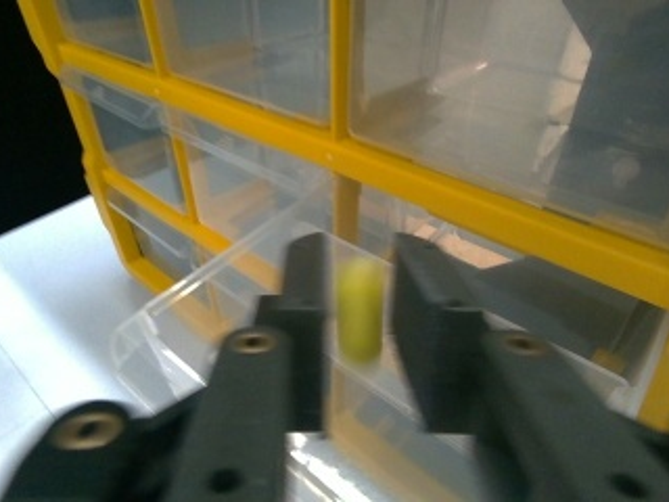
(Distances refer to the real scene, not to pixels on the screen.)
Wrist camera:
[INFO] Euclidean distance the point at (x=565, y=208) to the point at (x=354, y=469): 22.2 centimeters
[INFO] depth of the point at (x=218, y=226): 28.1 centimeters
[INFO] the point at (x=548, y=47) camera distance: 11.9 centimeters
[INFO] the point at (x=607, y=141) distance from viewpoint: 12.0 centimeters
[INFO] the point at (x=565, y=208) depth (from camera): 13.3 centimeters
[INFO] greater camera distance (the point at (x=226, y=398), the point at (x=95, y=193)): the point at (x=95, y=193)
